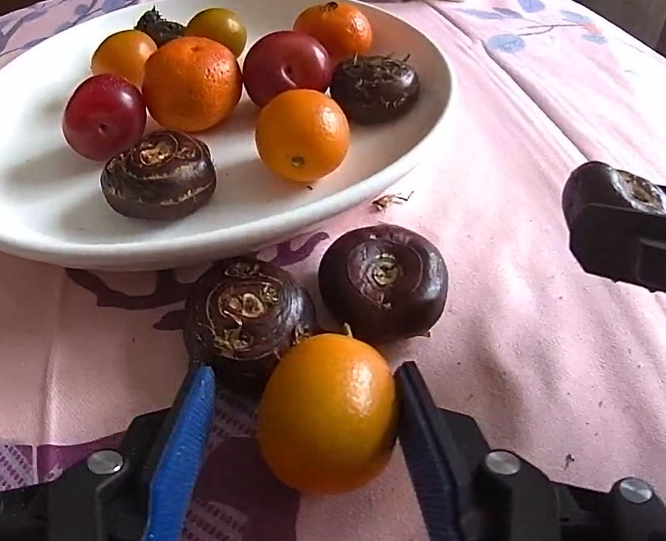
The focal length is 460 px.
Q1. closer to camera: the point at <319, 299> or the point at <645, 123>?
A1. Out of the point at <319, 299> and the point at <645, 123>, closest to the camera is the point at <319, 299>.

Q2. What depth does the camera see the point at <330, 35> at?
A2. The point at <330, 35> appears at a camera distance of 0.220m.

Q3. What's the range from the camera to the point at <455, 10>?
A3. The camera is separated from the point at <455, 10> by 0.342m.

